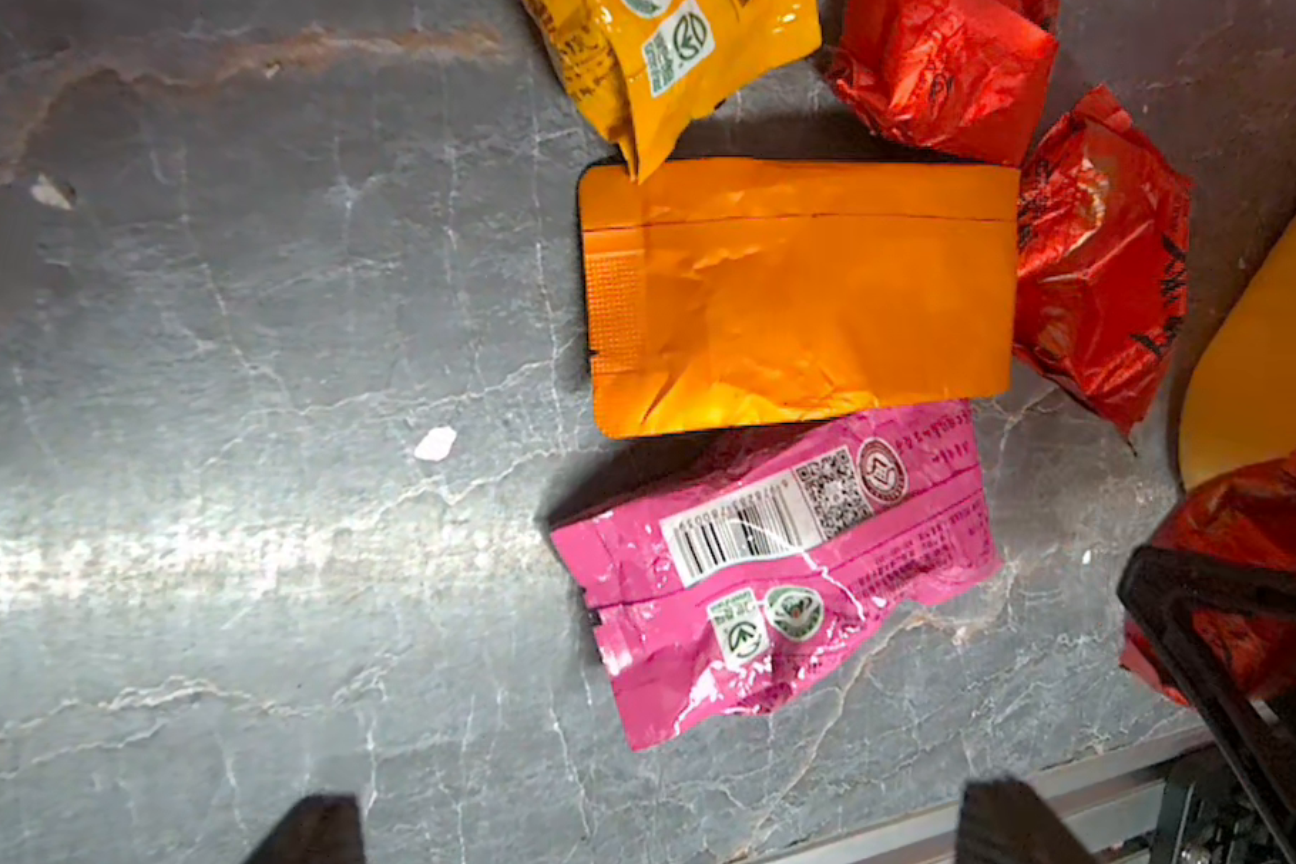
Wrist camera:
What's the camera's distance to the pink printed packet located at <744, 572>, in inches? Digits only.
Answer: 9
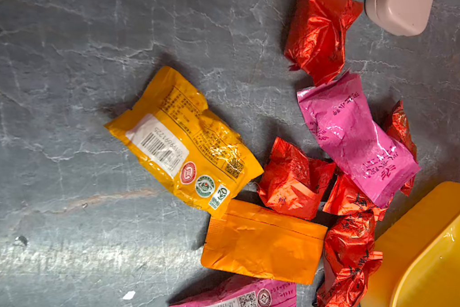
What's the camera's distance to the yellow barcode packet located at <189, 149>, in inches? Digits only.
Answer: 8
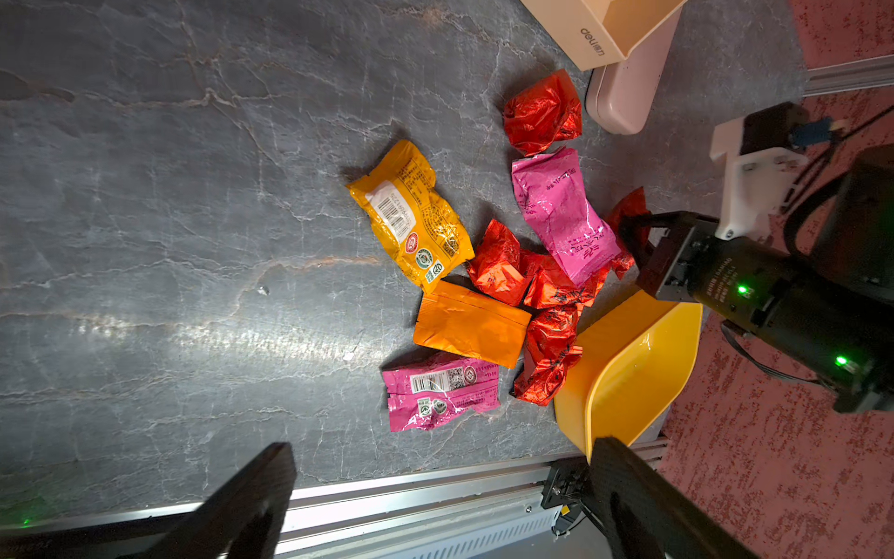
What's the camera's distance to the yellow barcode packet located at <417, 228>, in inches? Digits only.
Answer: 9
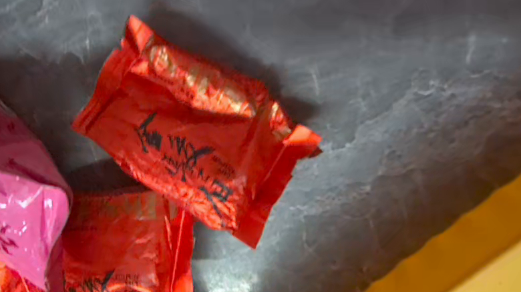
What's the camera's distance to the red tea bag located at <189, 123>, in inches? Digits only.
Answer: 7
